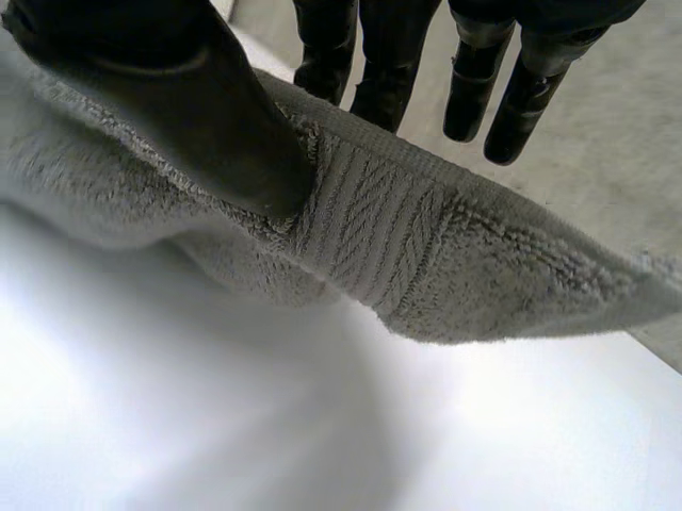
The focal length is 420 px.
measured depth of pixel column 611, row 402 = 50 cm
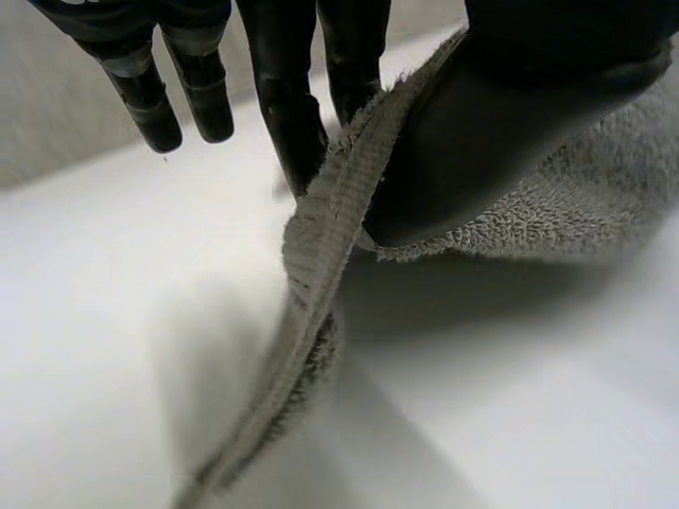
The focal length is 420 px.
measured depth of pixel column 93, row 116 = 62 cm
